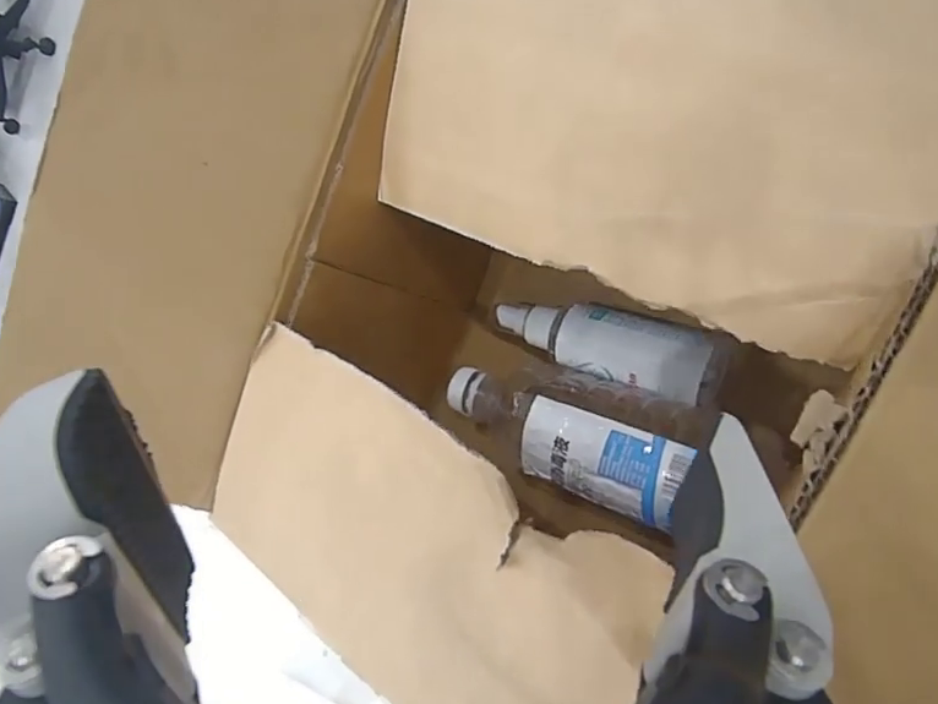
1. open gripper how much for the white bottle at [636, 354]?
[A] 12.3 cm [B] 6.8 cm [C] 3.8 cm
C
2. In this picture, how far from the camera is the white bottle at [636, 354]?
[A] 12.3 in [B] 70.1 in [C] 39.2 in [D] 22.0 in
A
